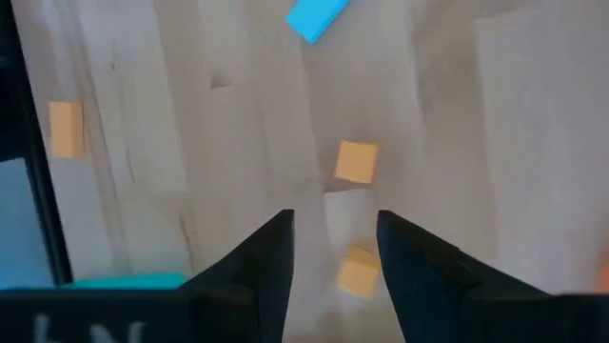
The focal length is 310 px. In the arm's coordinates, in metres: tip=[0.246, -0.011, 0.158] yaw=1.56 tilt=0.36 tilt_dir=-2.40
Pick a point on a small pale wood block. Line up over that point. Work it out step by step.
Small pale wood block: at (67, 110)
Spot straight below the gripper: (363, 178)
Error right in the picture ≈ -0.321 m
Error up in the picture ≈ 0.063 m
Picture right, in the arm's axes = (cos(yaw), sin(yaw)) = (cos(1.56), sin(1.56)) = (0.011, 1.000)
Picture up, in the arm's axes = (-sin(yaw), cos(yaw)) = (-1.000, 0.011)
Move = error right * picture right + error up * picture up = -0.321 * (0.011, 1.000) + 0.063 * (-1.000, 0.011) = (-0.067, -0.320) m
Target = tip + move = (0.246, -0.011) + (-0.067, -0.320) = (0.179, -0.331) m
Length of the move = sqrt((-0.067)^2 + (-0.320)^2) = 0.327 m
Already lined up (within 0.02 m)? 0.327 >= 0.02, so no
